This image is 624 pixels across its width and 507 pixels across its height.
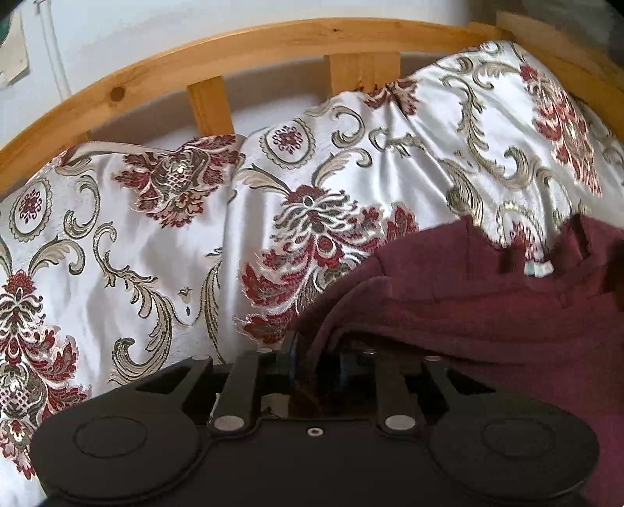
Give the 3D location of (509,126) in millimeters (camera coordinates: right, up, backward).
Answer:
(224, 166, -251)

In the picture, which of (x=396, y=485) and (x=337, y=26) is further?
(x=337, y=26)

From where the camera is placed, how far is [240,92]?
0.320 metres

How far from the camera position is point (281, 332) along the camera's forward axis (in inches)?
8.03

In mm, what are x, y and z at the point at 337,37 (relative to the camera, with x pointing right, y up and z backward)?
(28, 301, -289)

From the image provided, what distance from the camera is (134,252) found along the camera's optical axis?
0.253 m

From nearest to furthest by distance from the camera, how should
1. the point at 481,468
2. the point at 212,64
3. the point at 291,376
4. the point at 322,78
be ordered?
the point at 481,468
the point at 291,376
the point at 212,64
the point at 322,78

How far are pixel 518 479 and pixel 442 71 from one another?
42.5cm

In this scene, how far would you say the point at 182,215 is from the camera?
27.5 cm

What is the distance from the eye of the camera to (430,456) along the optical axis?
4.7 cm

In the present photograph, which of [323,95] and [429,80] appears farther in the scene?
[323,95]

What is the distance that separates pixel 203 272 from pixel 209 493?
0.702 feet

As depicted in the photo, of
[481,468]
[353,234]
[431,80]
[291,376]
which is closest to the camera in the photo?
[481,468]

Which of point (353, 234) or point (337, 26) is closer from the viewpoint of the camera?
point (353, 234)

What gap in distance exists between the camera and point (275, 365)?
10.0 centimetres

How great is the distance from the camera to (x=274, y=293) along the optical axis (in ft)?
0.708

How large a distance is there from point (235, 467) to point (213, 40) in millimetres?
373

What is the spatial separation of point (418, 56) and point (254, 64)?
259mm

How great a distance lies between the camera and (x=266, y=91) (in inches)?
13.15

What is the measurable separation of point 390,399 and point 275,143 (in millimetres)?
290

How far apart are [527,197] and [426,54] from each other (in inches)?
11.23

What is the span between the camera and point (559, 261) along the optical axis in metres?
0.207

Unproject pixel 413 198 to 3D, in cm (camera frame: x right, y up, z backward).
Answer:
(8.5, 6.2, -23.9)
